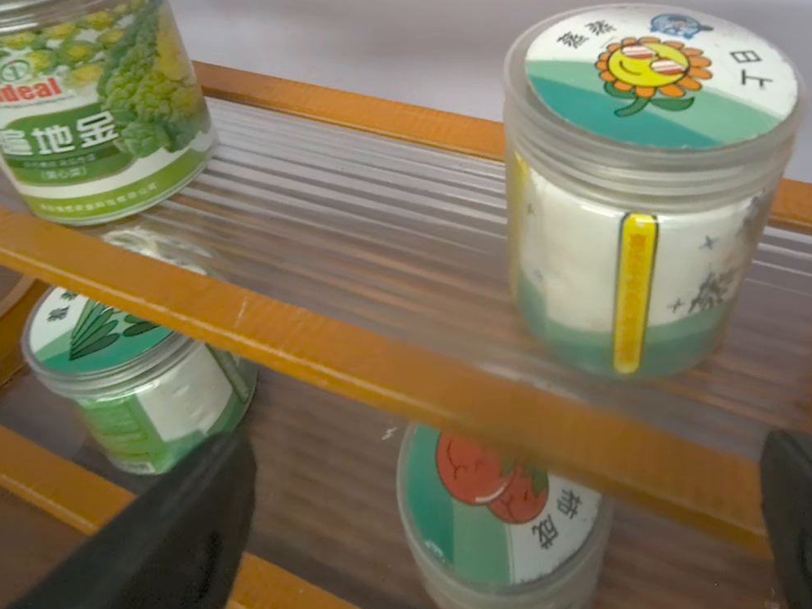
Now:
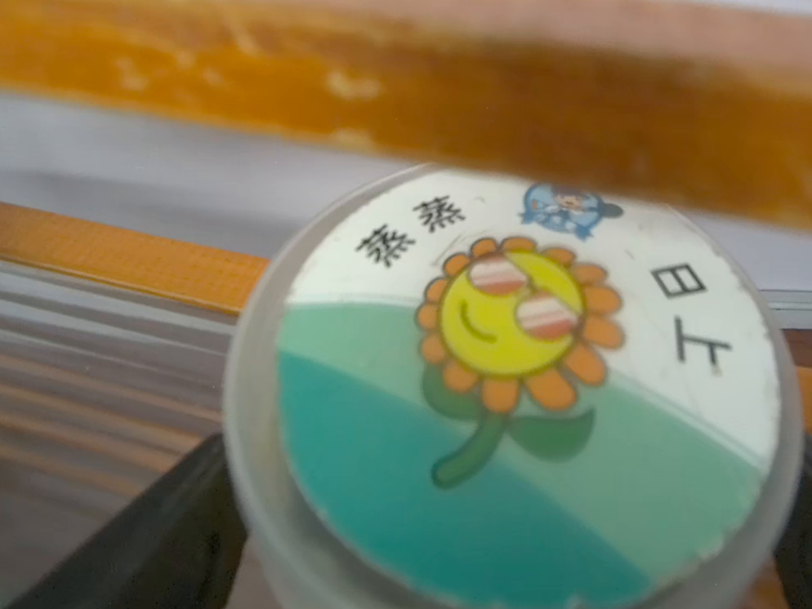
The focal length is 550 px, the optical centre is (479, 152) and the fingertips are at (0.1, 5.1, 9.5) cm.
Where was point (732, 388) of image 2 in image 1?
[770, 94]
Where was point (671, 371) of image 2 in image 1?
[737, 87]
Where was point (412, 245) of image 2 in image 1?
[588, 40]
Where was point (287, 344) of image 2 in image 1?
[531, 72]
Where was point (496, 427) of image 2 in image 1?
[644, 101]
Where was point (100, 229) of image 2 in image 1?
[329, 92]
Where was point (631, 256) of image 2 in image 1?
[718, 46]
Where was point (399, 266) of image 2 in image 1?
[581, 47]
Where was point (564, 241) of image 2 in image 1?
[677, 39]
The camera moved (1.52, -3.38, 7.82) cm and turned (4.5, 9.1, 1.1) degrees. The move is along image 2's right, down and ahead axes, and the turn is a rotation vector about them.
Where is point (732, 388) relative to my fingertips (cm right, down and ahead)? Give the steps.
Match in image 1: (770, 94)
Lens distortion: small, but non-square pixels can throw off triangulation
Estimated depth ≈ 7.6 cm
Right of the camera ≈ 3.5 cm
Down from the camera ≈ 3.0 cm
Offset = (right, down, depth) - fingertips = (3.5, 3.0, 7.6) - (0.1, 5.1, 9.5) = (3.4, -2.1, -1.9) cm
Would closing now pinch that exact spot? no
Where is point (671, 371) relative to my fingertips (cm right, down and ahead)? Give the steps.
Match in image 1: (737, 87)
Lens distortion: small, but non-square pixels can throw off triangulation
Estimated depth ≈ 7.7 cm
Right of the camera ≈ 2.7 cm
Down from the camera ≈ 2.8 cm
Offset = (right, down, depth) - fingertips = (2.7, 2.8, 7.7) - (0.1, 5.1, 9.5) = (2.6, -2.3, -1.8) cm
Would closing now pinch that exact spot? no
